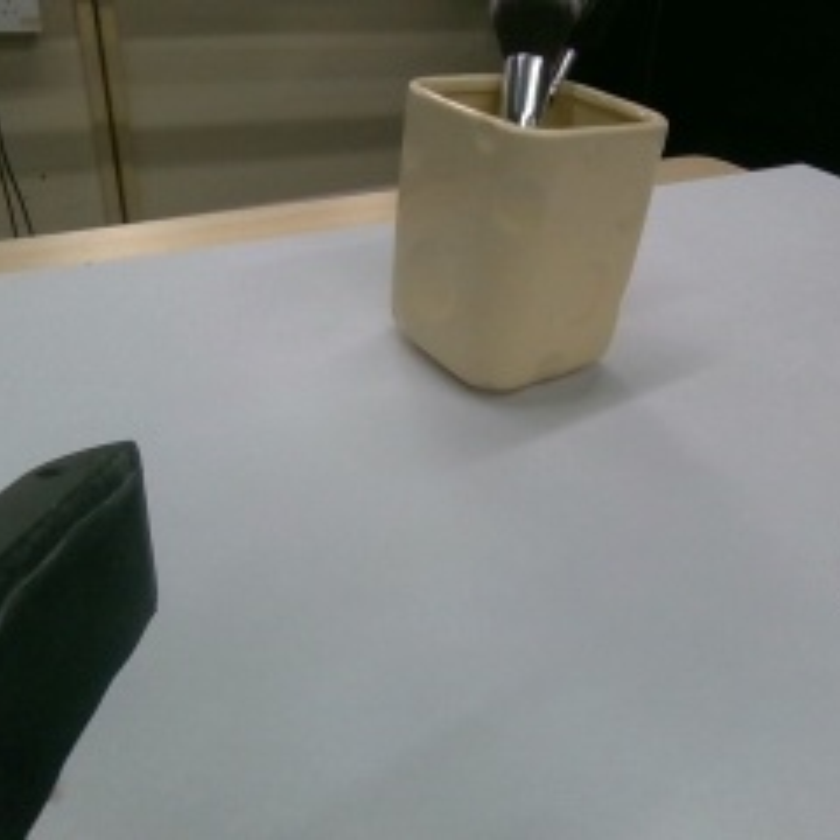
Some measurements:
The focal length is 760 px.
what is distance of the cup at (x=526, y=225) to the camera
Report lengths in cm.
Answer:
approximately 26.6 cm
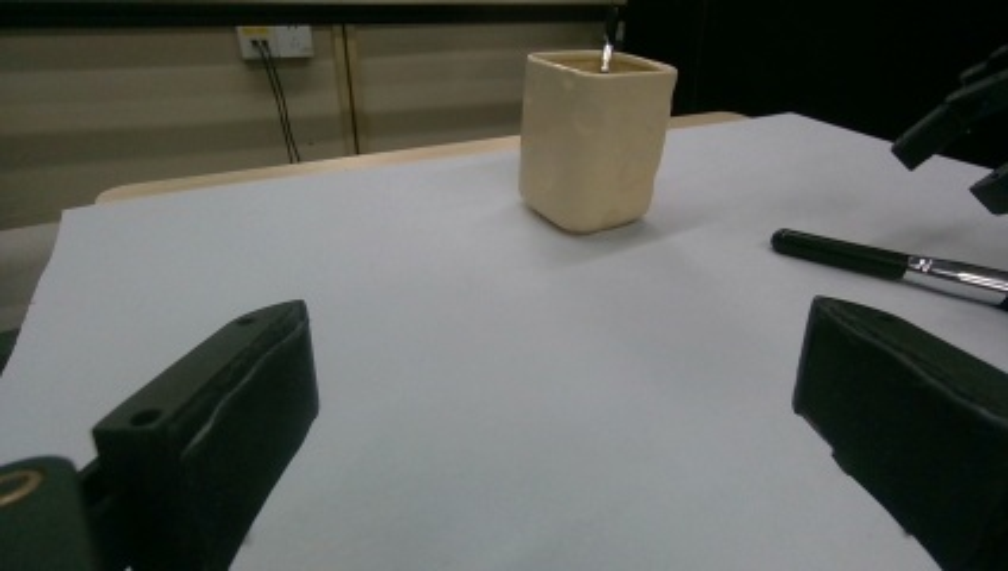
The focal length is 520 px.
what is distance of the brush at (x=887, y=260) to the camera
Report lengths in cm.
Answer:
approximately 32.6 cm
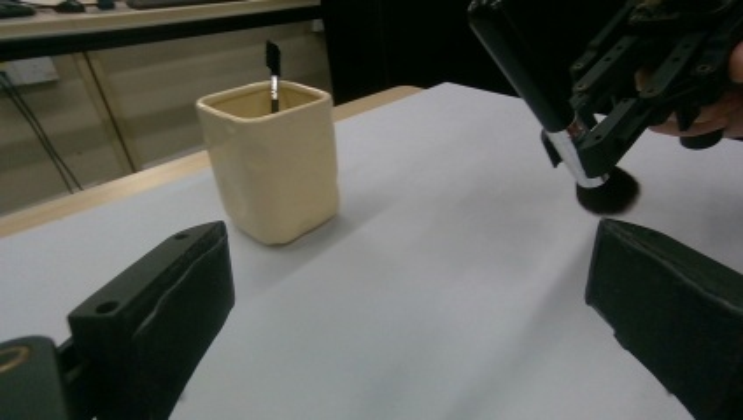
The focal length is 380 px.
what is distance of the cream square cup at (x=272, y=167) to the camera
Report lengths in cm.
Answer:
approximately 26.2 cm
